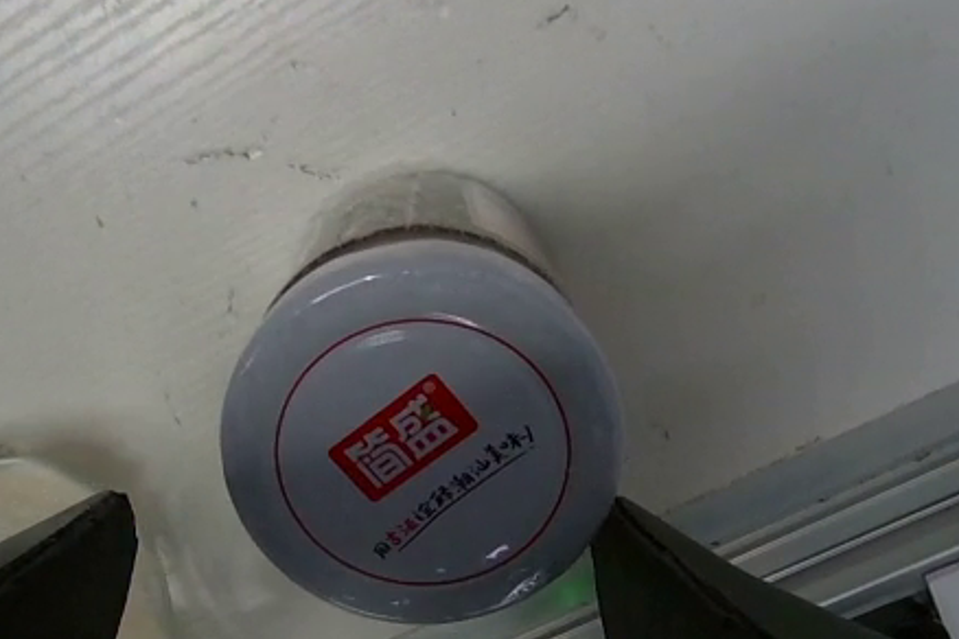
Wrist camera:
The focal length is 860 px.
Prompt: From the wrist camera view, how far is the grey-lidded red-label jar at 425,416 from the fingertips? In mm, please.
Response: 32 millimeters

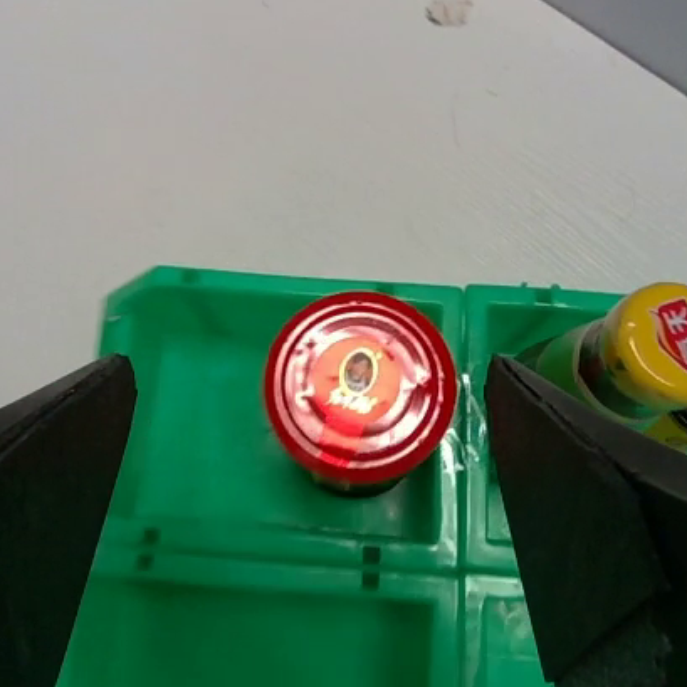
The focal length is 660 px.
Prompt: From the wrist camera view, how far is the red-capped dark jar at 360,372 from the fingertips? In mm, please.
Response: 75 millimeters

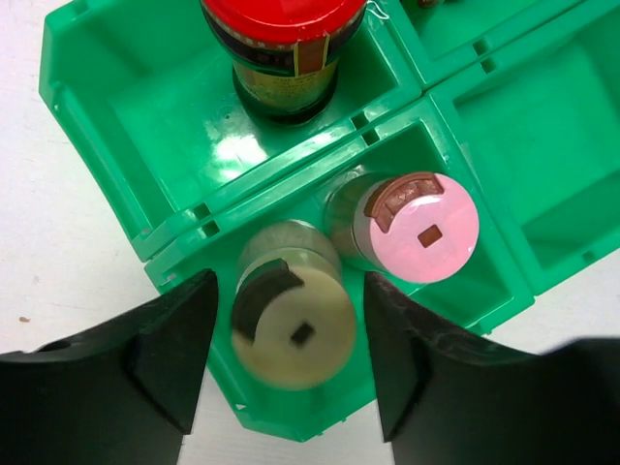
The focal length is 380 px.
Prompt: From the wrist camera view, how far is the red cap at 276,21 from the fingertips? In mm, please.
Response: 91 millimeters

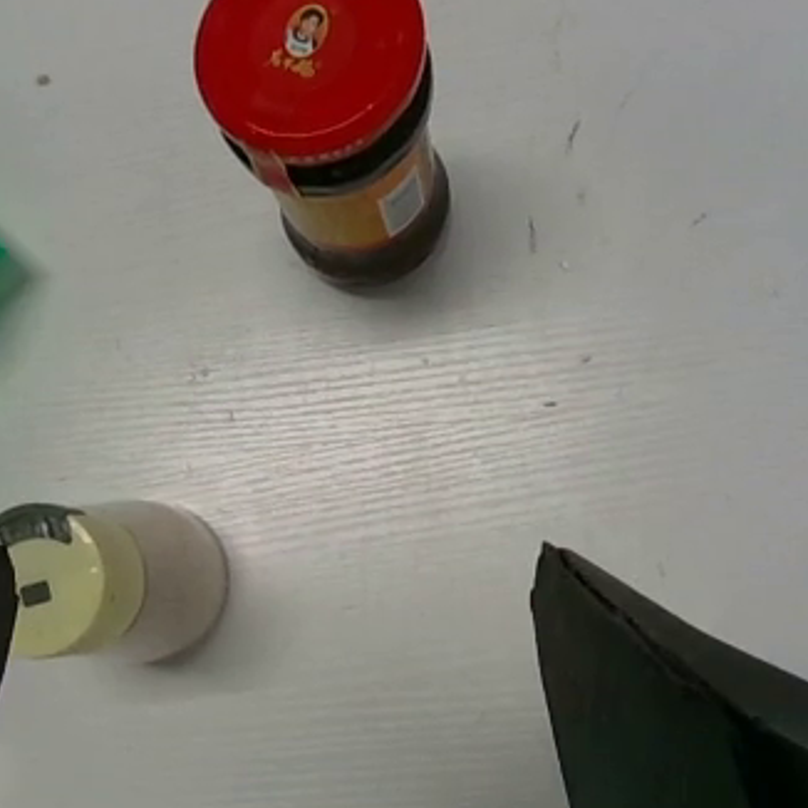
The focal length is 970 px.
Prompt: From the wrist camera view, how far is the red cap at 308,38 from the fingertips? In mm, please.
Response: 179 millimeters

